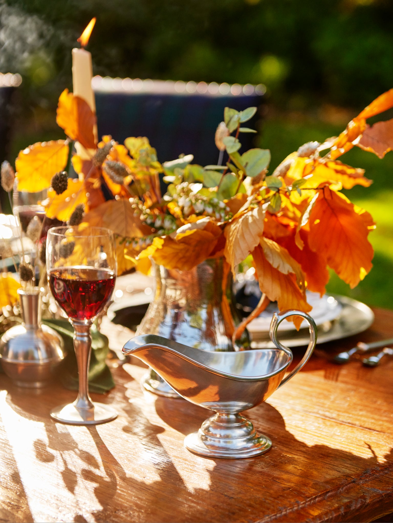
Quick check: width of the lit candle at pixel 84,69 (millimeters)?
Probably around 22 mm.
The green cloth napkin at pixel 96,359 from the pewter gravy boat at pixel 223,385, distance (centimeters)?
Best guess: 20.6 cm.
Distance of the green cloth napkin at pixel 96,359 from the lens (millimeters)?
Approximately 1073 mm.
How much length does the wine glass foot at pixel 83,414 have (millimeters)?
It's 66 mm long.
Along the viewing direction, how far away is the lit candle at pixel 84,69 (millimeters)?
Around 1103 mm.
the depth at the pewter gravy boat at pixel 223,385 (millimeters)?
The depth is 918 mm.
